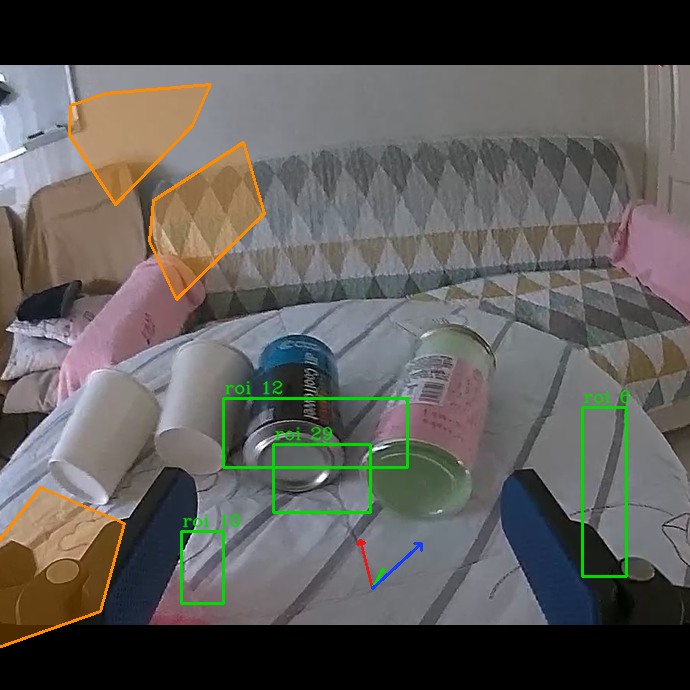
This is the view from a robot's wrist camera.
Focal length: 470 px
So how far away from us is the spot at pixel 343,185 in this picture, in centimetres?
132

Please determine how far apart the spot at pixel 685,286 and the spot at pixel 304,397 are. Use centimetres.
124

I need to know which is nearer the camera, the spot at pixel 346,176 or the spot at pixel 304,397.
spot at pixel 304,397

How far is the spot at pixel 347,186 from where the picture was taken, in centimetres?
132

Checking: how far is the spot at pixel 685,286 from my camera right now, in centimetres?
105

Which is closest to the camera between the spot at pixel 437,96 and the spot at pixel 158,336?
spot at pixel 158,336

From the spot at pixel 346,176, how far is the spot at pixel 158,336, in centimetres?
70

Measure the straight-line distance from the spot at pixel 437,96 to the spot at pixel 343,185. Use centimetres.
46

